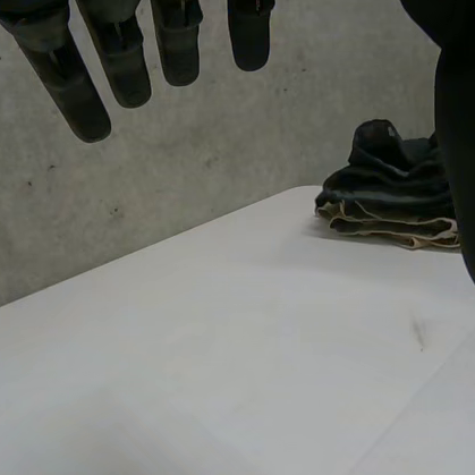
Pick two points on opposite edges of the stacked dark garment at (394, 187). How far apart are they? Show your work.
Actual size: about 13.4 cm
Edge pixels: (384, 236), (404, 139)
Size in the image = sqrt((404 - 384)^2 + (236 - 139)^2) = 99 px
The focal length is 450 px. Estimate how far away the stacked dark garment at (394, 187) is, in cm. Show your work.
Depth = focal length * actual size / size in the image = 450 * 13.4 / 99 = 60.9 cm
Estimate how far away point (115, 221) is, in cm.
72.4
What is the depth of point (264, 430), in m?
0.318
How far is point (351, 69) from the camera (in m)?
1.089
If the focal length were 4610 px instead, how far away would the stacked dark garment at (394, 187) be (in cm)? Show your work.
Depth = focal length * actual size / size in the image = 4610 * 13.4 / 99 = 624.0 cm
